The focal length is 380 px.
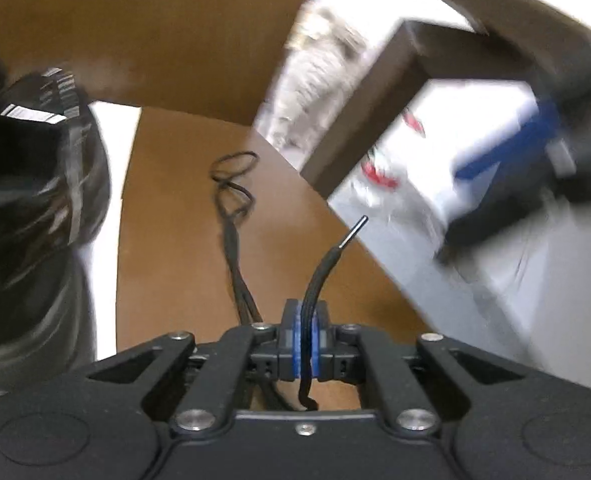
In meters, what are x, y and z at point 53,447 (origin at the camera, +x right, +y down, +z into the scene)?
(-0.043, 0.037, 0.049)

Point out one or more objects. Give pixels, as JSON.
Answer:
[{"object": "black shoelace", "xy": [321, 266]}, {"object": "brown table", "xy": [185, 216]}, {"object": "dark wooden bench", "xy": [480, 36]}]

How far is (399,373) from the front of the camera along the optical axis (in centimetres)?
8.0

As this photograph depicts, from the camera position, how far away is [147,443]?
5.7 cm

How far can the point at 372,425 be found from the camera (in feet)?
0.21

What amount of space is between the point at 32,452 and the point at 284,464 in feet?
0.15

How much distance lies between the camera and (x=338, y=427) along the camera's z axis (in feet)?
0.21

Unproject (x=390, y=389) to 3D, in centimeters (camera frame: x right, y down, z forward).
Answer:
(2.0, 3.2, 7.4)

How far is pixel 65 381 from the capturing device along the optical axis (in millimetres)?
70

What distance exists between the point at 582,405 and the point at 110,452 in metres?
0.09

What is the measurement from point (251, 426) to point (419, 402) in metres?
0.03

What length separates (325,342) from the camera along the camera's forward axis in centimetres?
11.3

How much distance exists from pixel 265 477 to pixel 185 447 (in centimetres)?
1.6

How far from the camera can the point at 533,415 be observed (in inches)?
2.22

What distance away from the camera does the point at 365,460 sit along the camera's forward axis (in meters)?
0.06
